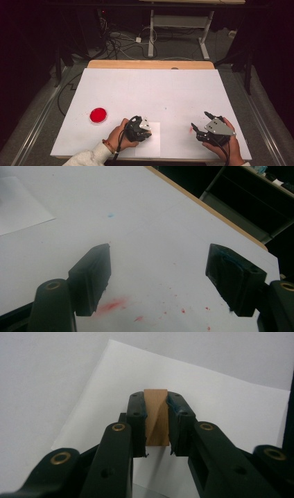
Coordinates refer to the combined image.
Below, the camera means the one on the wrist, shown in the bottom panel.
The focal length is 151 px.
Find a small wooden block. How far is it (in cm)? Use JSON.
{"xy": [157, 417], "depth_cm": 10.0}
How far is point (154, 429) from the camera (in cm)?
10.0
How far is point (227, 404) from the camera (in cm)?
11.4
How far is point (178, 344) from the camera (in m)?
0.126
